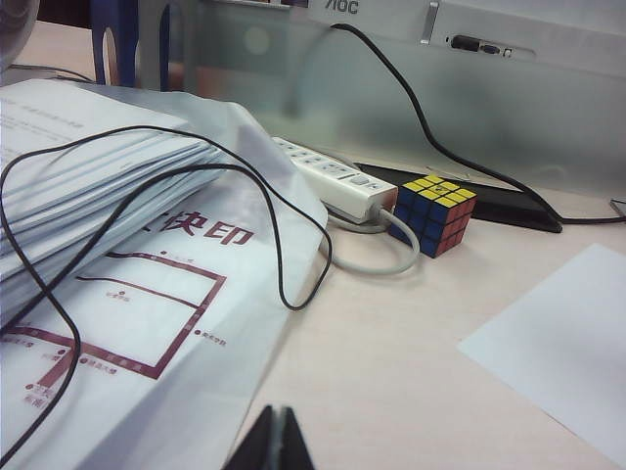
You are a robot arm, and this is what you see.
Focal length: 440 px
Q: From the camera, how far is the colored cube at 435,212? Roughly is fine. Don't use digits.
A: Four hundred twenty-one millimetres.
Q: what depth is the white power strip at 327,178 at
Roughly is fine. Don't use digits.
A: Four hundred seventy millimetres.
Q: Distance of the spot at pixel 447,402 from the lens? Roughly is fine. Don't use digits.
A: Two hundred eighty-eight millimetres.
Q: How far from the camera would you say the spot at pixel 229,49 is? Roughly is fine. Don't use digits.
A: Six hundred nine millimetres.
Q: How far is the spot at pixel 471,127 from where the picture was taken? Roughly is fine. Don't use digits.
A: Six hundred twenty-eight millimetres.
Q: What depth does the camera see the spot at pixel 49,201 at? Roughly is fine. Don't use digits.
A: Two hundred eighty-seven millimetres.
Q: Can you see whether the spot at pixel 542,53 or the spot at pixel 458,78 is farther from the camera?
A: The spot at pixel 542,53.
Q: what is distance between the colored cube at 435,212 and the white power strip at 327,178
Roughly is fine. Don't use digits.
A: One hundred twenty millimetres.
